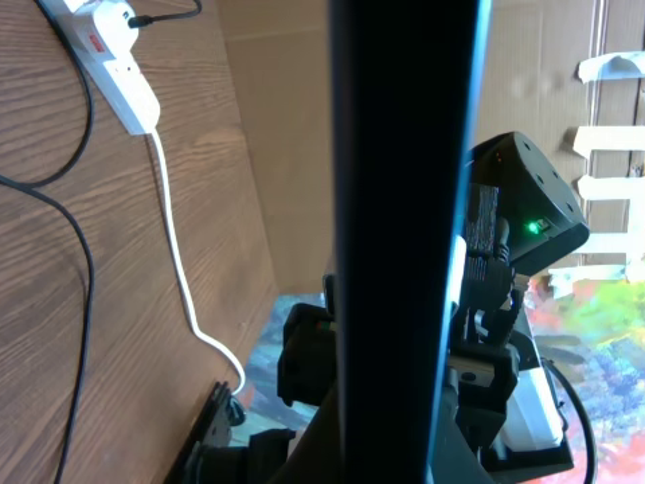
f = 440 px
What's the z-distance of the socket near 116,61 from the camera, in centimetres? Maybe 50.9 centimetres.
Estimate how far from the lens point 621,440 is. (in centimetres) About 120.2 centimetres from the camera.
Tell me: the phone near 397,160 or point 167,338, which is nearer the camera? The nearer one is the phone near 397,160.
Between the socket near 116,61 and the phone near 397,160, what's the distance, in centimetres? It comes to 55.5 centimetres.
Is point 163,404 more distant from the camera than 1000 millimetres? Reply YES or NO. NO
